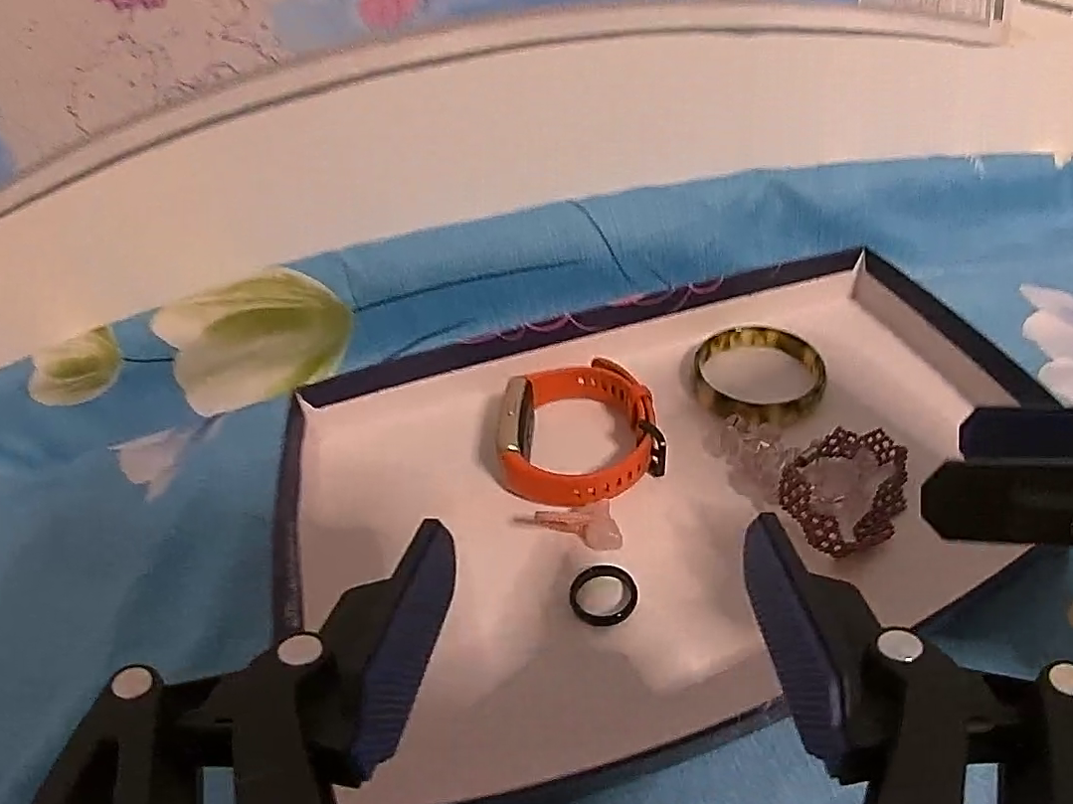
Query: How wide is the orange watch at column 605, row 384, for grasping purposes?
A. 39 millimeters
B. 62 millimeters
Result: B
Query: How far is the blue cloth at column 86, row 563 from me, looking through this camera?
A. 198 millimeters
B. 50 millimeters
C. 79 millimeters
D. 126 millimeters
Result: A
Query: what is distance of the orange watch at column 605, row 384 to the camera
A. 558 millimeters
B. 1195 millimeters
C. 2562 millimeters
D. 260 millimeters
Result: D
